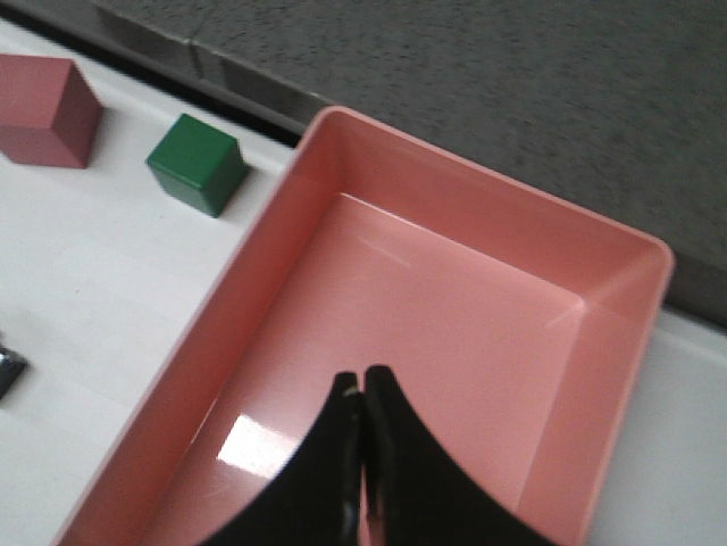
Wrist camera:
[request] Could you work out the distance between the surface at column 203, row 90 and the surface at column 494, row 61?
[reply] approximately 22.2 centimeters
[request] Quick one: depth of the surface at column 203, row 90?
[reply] approximately 43.7 centimeters
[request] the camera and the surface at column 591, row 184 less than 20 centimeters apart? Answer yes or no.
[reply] no
